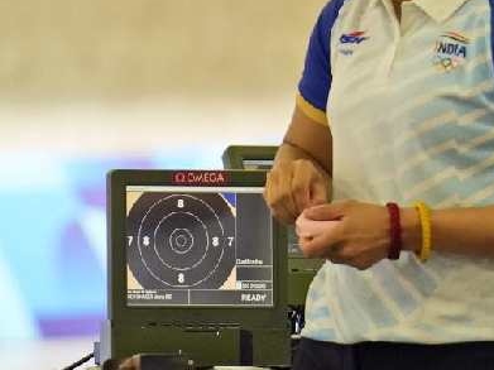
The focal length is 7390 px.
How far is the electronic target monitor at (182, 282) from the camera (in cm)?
1006.6
